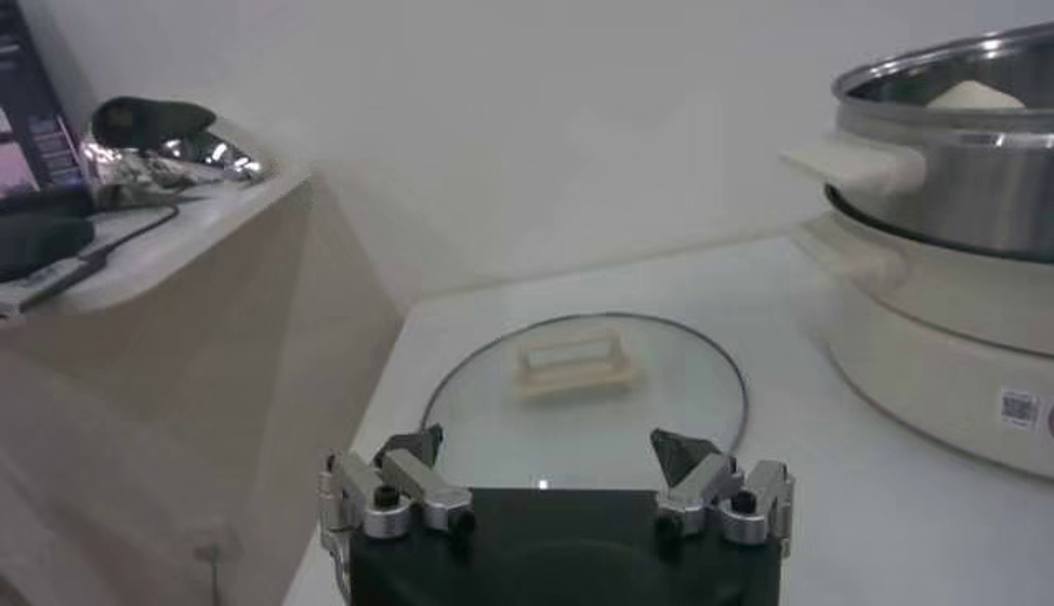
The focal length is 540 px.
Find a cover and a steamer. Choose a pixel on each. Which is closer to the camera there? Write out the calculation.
Cover: pixel (577, 396), depth ~ 48.0 cm
Steamer: pixel (956, 150), depth ~ 27.5 cm
Compare the depths: 27.5 < 48.0
Closer: steamer
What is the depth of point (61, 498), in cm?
91.4
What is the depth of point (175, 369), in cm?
79.2
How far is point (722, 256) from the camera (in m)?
0.656
